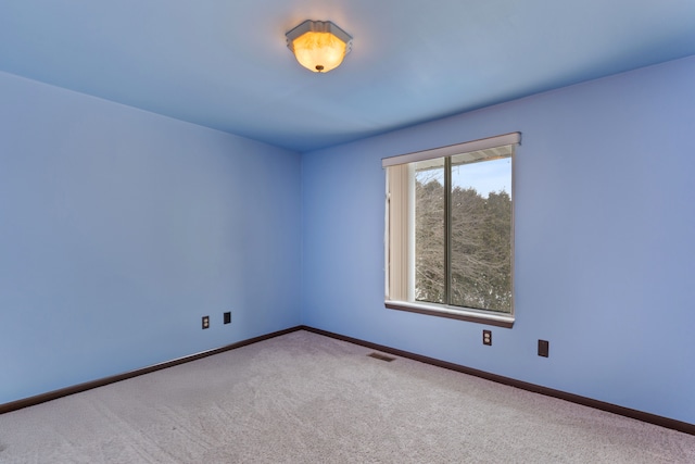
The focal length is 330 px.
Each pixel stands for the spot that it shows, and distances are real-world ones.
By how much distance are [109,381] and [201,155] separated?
206 cm

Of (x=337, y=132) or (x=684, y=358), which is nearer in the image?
(x=684, y=358)

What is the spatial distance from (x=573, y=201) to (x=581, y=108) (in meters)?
0.65

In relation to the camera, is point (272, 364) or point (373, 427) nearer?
point (373, 427)

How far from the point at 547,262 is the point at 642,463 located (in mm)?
1220

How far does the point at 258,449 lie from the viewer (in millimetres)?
1803

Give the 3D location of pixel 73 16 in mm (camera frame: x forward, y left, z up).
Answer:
(1606, 1317, 1033)

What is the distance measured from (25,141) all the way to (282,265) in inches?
96.8

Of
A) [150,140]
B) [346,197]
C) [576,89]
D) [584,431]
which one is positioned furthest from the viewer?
[346,197]

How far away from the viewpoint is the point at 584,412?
2.18 meters

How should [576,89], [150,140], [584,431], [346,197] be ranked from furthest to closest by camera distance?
[346,197], [150,140], [576,89], [584,431]

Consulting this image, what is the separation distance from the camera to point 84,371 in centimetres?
251

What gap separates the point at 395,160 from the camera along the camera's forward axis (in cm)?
332

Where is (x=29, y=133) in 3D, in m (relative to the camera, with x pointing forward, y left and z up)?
(2.29, 2.18, 0.68)

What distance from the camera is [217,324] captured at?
336cm

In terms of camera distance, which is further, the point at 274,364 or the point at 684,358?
the point at 274,364

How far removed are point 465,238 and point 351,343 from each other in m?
1.63

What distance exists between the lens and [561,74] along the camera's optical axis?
2178mm

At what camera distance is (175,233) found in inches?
120

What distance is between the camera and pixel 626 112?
217cm

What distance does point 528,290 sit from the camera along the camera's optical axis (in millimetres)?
2537

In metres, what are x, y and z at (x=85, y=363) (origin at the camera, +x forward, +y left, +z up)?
(2.51, 1.97, -0.99)

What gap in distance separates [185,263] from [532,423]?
299 cm
